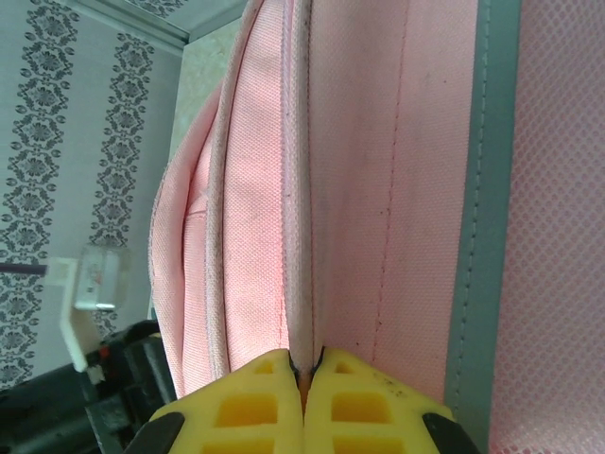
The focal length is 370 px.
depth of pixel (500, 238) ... 8.9 cm
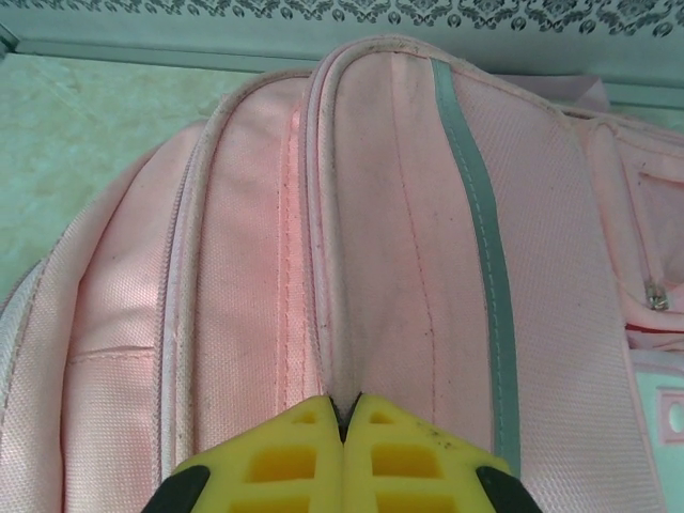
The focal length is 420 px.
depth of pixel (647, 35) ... 36.6 cm
